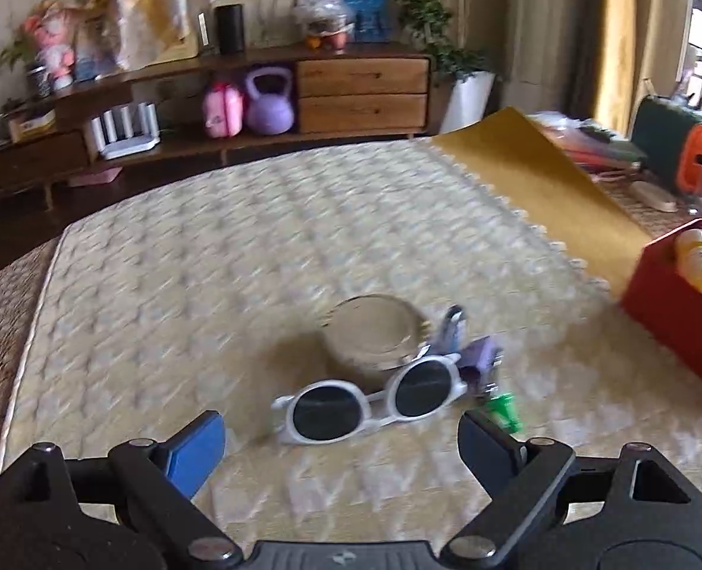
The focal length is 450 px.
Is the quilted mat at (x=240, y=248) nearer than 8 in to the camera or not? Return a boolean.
False
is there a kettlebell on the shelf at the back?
Yes, a purple one.
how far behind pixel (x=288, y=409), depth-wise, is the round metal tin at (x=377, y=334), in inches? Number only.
2.2
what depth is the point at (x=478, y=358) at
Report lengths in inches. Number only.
11.4
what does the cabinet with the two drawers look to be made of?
It looks like it's made of wood.
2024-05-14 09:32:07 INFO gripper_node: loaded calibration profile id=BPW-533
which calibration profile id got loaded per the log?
The loaded profile id is BPW-533.
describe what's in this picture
A gripper's two jaws point at white-framed sunglasses, a round tin and some small items on a cream quilted cover, with a low cabinet behind.
